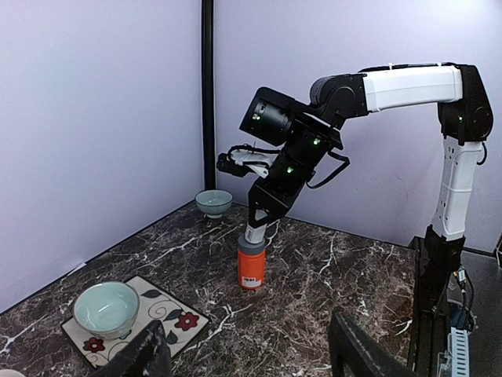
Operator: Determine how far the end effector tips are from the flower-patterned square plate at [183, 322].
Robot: 395 millimetres
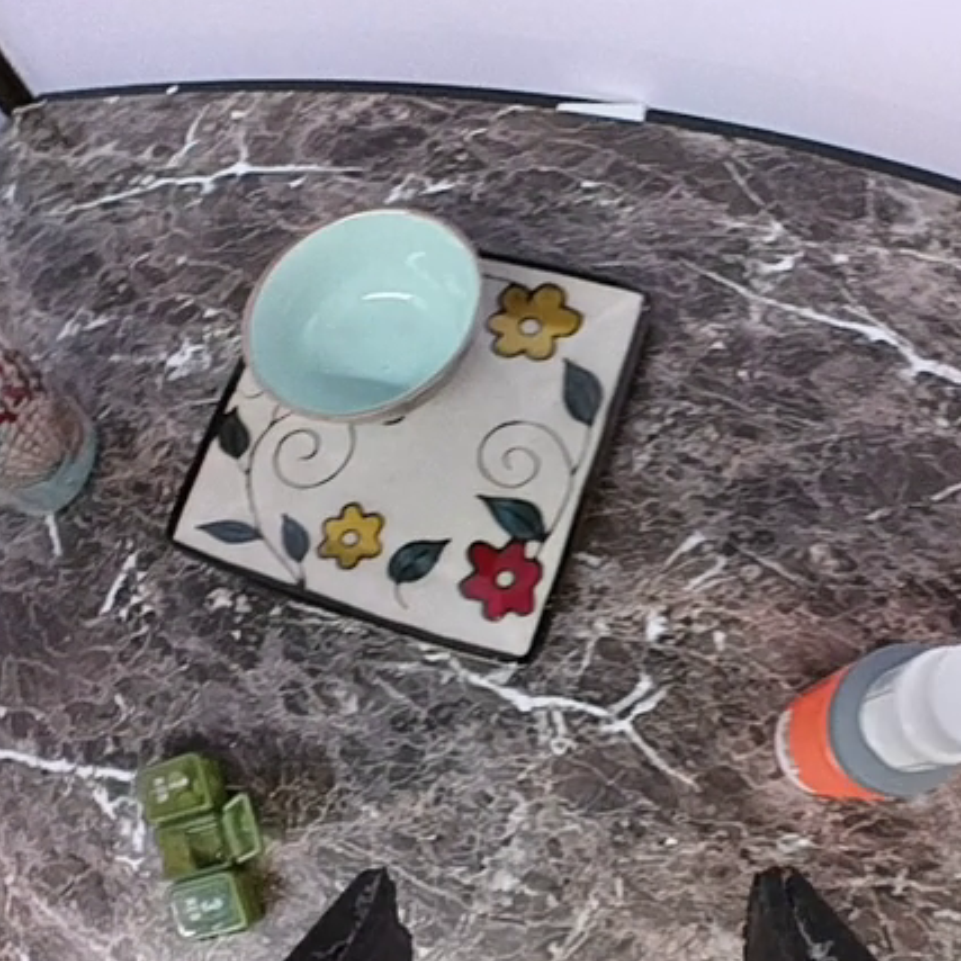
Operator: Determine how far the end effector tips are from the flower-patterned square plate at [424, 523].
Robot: 291 millimetres
